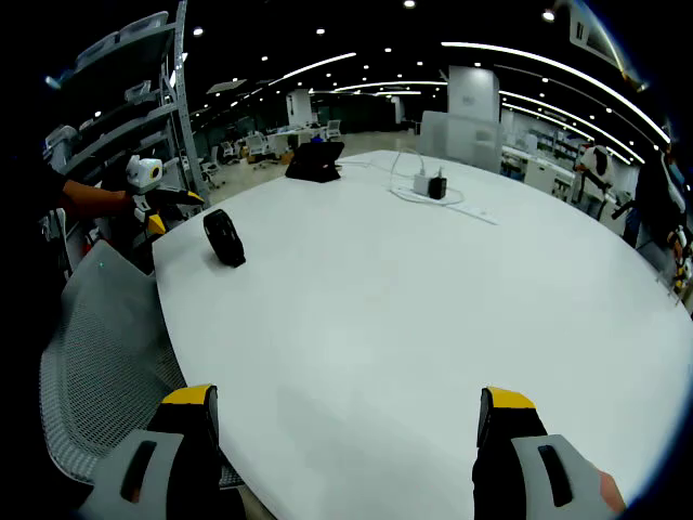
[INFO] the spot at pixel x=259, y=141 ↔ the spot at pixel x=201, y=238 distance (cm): 450
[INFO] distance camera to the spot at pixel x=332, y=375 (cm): 21
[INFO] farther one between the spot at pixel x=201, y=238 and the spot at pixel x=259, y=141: spot at pixel x=259, y=141
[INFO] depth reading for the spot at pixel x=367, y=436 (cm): 16
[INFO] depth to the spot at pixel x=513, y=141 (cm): 326
